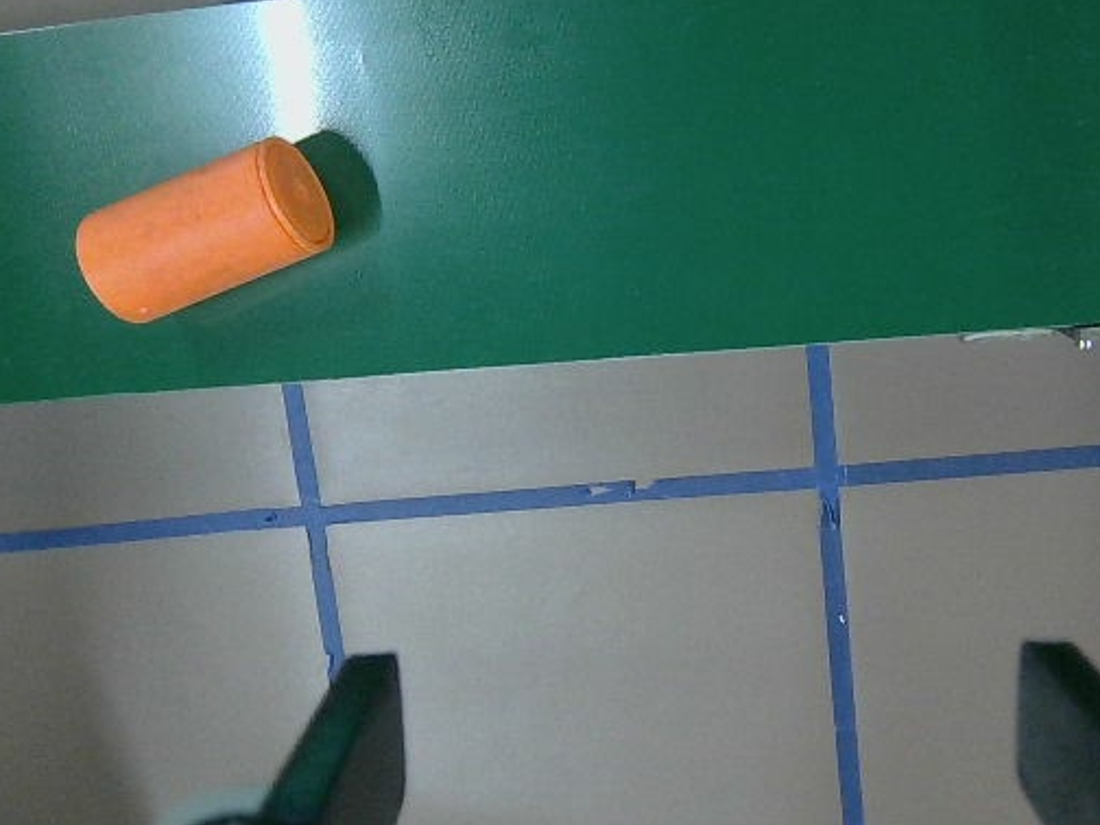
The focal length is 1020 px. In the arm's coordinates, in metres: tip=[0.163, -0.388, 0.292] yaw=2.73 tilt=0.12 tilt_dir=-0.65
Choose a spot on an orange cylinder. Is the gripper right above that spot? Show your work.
Orange cylinder: at (243, 217)
Spot straight below the gripper: (733, 377)
Offset right in the picture ~ -0.176 m
Offset up in the picture ~ 0.075 m
Picture right, in the arm's axes = (cos(yaw), sin(yaw)) = (cos(2.73), sin(2.73)) = (-0.916, 0.400)
Picture up, in the arm's axes = (-sin(yaw), cos(yaw)) = (-0.400, -0.916)
Move = offset right * picture right + offset up * picture up = -0.176 * (-0.916, 0.400) + 0.075 * (-0.400, -0.916) = (0.131, -0.139) m
Target = tip + move = (0.163, -0.388) + (0.131, -0.139) = (0.294, -0.527) m
Length of the move = sqrt(0.131**2 + (-0.139)**2) = 0.191 m
Lined up (within 0.02 m)? 0.191 >= 0.02, so no
